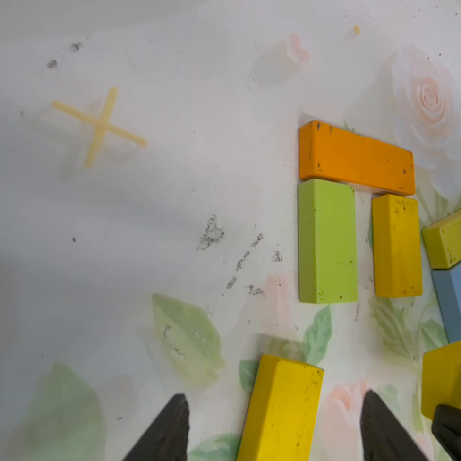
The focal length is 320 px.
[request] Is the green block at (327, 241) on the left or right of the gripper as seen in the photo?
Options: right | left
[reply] right
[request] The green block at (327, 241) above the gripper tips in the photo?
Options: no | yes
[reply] yes
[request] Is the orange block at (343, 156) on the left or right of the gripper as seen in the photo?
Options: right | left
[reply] right
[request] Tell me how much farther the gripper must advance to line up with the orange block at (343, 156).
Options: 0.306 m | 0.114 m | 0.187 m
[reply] 0.114 m
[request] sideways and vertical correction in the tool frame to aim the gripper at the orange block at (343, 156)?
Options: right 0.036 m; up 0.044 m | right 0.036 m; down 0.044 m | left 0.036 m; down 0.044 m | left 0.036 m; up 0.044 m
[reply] right 0.036 m; up 0.044 m
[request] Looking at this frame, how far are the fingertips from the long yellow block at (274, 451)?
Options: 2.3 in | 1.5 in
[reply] 2.3 in
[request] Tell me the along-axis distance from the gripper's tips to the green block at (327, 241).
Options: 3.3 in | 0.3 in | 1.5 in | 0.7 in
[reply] 3.3 in
